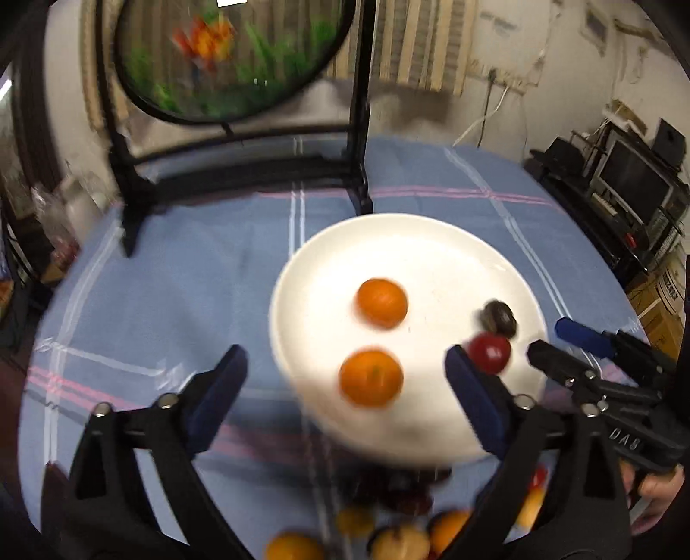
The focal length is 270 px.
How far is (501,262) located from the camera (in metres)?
0.26

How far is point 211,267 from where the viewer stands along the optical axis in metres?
0.27

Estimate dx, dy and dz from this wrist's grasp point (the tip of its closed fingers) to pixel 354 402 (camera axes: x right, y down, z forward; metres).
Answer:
(0.006, 0.053, 0.034)

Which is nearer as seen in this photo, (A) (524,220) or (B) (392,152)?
(A) (524,220)

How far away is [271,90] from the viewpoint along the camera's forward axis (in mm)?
251

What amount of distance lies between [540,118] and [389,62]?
80.7 cm

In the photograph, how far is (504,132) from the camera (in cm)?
92.2

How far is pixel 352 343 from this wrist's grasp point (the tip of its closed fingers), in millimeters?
92

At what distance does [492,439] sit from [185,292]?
11.11 inches

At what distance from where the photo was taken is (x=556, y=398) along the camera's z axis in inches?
6.99

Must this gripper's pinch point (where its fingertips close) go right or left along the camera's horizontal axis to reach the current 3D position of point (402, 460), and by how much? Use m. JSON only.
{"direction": "right", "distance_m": 0.036}

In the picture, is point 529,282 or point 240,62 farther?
point 529,282

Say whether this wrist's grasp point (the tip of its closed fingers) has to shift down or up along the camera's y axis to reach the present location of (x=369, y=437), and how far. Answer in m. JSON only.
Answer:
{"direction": "down", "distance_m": 0.074}

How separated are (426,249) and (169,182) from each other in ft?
1.18

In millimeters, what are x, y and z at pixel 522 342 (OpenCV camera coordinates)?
(174, 68, 211)

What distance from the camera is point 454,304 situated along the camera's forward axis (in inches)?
9.81

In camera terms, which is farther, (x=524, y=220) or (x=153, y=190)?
(x=524, y=220)

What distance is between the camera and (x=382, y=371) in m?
0.16

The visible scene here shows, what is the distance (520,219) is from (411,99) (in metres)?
0.75

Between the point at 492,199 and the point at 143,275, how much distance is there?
1.692ft

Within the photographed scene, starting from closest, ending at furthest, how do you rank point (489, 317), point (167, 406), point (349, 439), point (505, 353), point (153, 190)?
point (167, 406) → point (349, 439) → point (505, 353) → point (489, 317) → point (153, 190)

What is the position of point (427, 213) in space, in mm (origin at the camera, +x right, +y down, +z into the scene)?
(112, -82, 343)

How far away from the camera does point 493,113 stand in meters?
0.86

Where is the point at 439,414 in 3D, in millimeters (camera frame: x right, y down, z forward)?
(74, 111, 178)

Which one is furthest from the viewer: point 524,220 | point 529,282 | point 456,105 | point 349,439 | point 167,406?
point 456,105

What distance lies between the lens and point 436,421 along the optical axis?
17.3 centimetres

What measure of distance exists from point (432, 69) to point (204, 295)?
3.035ft
